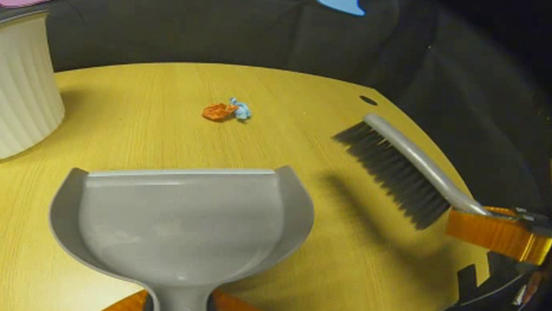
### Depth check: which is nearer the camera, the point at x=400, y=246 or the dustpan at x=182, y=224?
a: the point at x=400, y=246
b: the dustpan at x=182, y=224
b: the dustpan at x=182, y=224

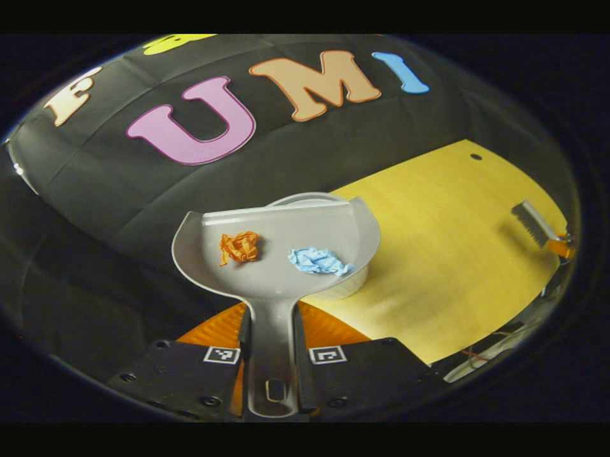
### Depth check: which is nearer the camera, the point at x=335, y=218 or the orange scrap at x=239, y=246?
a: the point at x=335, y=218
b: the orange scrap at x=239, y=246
b: the orange scrap at x=239, y=246

